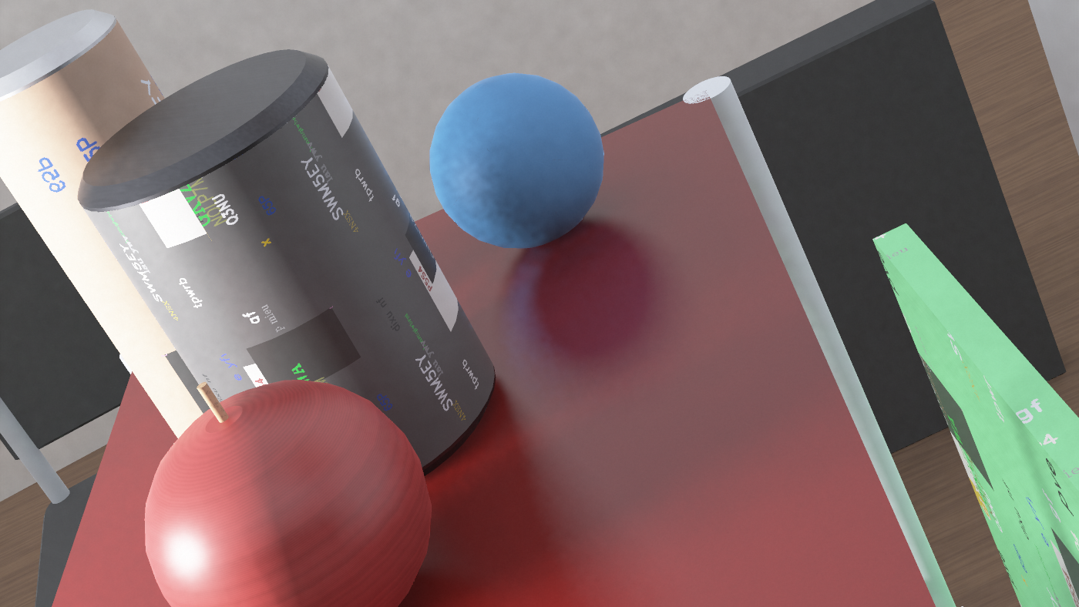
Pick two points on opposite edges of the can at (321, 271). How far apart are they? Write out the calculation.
Real size ≈ 7.2 cm
Endpoints: (177, 351), (413, 221)
Size in pixels = √((413 - 177)² + (351 - 221)²) = 269 px
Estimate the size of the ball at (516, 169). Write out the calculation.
Real size ≈ 5.5 cm
Endpoints: (516, 73), (516, 247)
Size in pixels = 247 - 73 = 174 px
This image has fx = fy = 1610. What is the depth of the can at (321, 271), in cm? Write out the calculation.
Distance from the camera = focal length × real size / size in pixels = 1610 × 7.2 / 269 = 43.1 cm
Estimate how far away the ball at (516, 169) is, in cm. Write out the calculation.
Distance from the camera = focal length × real size / size in pixels = 1610 × 5.5 / 174 = 50.9 cm
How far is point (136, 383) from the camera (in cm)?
58.5
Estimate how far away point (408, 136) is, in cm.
339.7
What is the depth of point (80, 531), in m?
0.505
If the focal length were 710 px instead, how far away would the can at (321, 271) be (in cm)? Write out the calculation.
Distance from the camera = focal length × real size / size in pixels = 710 × 7.2 / 269 = 19.0 cm
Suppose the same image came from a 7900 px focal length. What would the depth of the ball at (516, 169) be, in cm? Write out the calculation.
Distance from the camera = focal length × real size / size in pixels = 7900 × 5.5 / 174 = 249.7 cm
